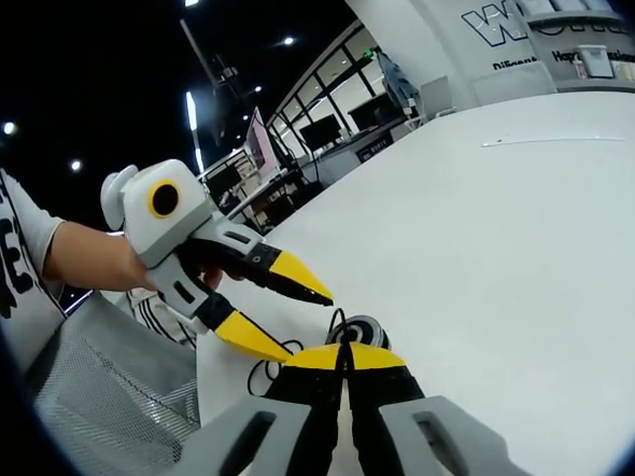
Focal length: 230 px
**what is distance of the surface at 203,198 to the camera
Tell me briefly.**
I'd estimate 17 cm.

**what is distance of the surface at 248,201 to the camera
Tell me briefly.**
I'd estimate 71 cm.

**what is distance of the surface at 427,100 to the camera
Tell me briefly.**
I'd estimate 176 cm.

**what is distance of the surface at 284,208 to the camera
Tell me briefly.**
I'd estimate 312 cm.

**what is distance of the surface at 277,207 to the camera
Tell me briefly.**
I'd estimate 312 cm.

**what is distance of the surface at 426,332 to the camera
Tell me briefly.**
I'd estimate 13 cm.

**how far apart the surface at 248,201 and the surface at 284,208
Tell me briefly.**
The distance is about 244 cm.

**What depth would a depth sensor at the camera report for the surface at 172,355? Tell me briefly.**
The camera is 24 cm from the surface at 172,355.

